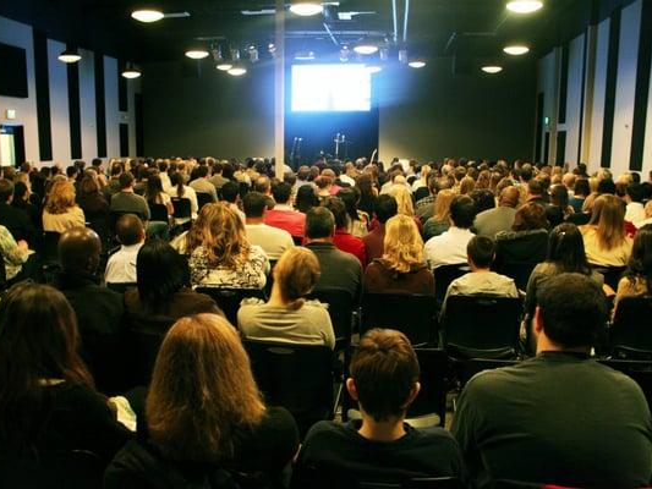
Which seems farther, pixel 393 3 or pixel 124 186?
pixel 393 3

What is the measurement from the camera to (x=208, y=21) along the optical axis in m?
15.4

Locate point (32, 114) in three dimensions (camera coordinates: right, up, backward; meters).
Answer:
(-6.26, 2.78, -14.00)

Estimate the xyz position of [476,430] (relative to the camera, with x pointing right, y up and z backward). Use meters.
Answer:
(0.48, -0.60, -2.13)

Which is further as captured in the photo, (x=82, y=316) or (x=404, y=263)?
(x=404, y=263)

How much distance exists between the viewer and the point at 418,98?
21.2 meters

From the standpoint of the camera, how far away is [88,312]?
306 cm

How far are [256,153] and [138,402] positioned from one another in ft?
65.3

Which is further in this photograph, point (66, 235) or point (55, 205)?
point (55, 205)

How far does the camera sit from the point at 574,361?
209 cm

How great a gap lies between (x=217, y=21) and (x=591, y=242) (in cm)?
1249

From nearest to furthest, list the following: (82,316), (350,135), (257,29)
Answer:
1. (82,316)
2. (257,29)
3. (350,135)

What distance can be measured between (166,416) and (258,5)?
1321cm

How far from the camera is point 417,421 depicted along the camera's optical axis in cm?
308

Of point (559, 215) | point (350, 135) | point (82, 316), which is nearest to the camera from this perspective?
point (82, 316)

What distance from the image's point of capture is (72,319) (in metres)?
2.20

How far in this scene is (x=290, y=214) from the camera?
6.48 m

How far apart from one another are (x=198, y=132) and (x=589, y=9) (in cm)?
1295

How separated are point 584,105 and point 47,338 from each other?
14.0m

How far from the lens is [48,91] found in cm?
1467

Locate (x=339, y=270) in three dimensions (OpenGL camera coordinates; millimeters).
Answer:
(89, -175, -4396)

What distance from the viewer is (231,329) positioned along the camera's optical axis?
1.99 m

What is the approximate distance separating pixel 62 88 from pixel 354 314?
13.1 m
